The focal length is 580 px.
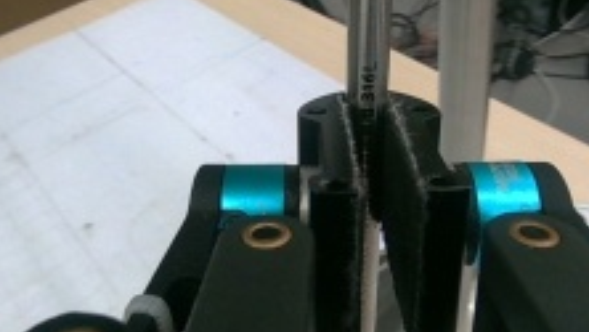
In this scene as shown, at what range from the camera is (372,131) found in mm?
105

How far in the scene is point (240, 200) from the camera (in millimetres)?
88

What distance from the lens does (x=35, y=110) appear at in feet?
1.81

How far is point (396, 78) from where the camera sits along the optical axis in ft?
1.77

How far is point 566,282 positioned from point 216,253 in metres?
0.04

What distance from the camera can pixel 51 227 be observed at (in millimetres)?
438

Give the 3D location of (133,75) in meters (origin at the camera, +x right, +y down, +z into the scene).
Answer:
(-0.161, -0.091, 0.576)

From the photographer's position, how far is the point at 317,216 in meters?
0.08

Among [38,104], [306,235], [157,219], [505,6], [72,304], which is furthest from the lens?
[505,6]

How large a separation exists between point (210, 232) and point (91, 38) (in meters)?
0.62

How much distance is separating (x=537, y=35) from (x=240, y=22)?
123.9 cm

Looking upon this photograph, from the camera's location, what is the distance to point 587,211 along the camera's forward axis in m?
0.39

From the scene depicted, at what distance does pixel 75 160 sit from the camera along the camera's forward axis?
49.1 cm

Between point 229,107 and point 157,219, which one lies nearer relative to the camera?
point 157,219

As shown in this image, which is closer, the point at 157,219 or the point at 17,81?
the point at 157,219

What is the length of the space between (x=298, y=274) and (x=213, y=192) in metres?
0.03

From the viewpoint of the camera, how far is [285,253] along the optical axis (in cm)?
6.7

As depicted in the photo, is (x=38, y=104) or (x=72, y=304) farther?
(x=38, y=104)

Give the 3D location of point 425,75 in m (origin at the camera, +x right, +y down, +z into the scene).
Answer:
(0.124, -0.086, 0.538)

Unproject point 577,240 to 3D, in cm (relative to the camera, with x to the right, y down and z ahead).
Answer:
(3.3, 0.9, 6.8)

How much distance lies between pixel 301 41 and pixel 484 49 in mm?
430

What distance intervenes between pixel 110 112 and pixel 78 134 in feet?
0.12

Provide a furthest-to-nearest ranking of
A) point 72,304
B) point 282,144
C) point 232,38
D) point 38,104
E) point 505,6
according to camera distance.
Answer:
point 505,6
point 232,38
point 38,104
point 282,144
point 72,304
